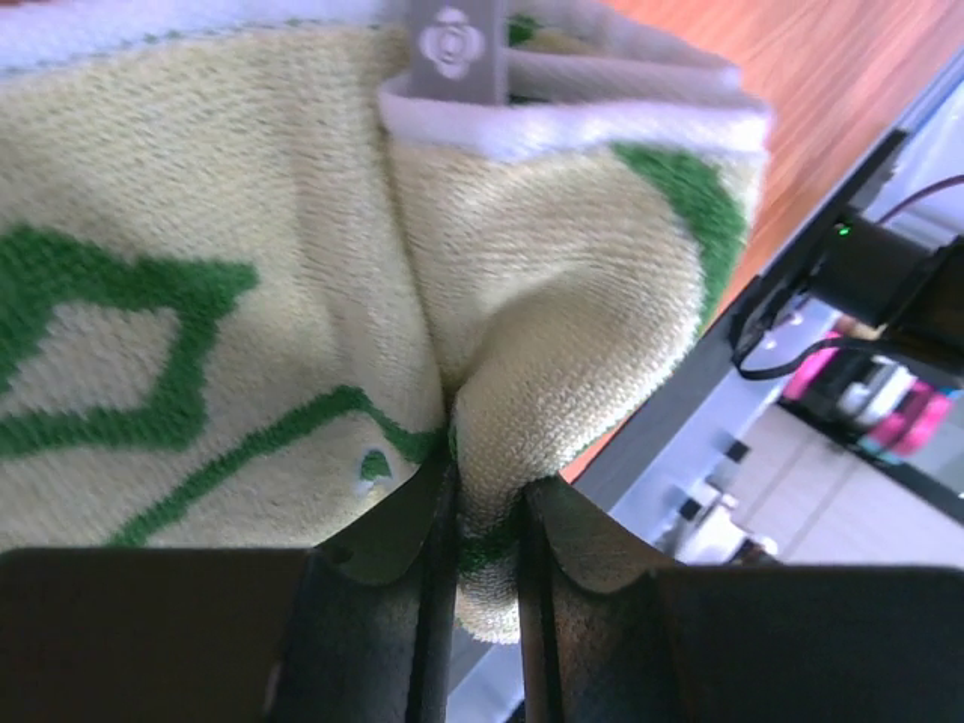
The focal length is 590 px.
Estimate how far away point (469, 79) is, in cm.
8.1
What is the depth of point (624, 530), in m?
0.086
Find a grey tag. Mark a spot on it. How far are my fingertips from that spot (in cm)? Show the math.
Where the fingertips would meet: pixel (487, 446), depth: about 14.9 cm
Grey tag: pixel (457, 33), depth: about 7.9 cm
Forward = object depth - fingertip depth = 7.9 - 14.9 = -7.0 cm
Right of the fingertips: about -0.4 cm
Down from the fingertips: about -6.6 cm
Total distance = sqrt(forward^2 + right^2 + down^2) = sqrt((-7.0)^2 + (-0.4)^2 + (-6.6)^2) = 9.6 cm
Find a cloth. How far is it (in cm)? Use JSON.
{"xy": [286, 271], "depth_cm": 8.9}
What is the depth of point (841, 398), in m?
4.112
